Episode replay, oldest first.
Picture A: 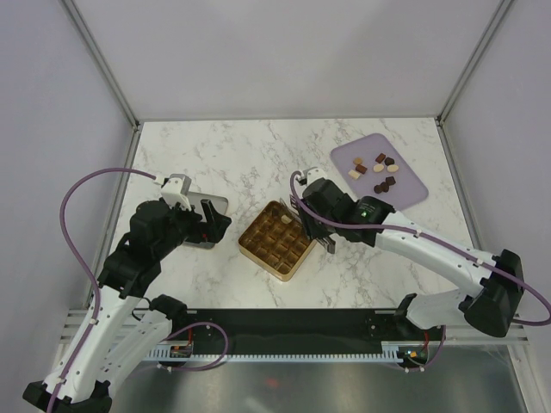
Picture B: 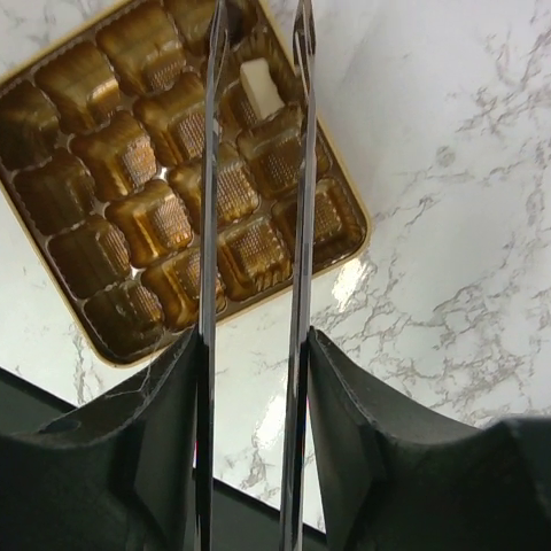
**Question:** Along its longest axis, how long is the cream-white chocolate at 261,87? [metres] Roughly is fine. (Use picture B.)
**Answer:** 0.03 metres

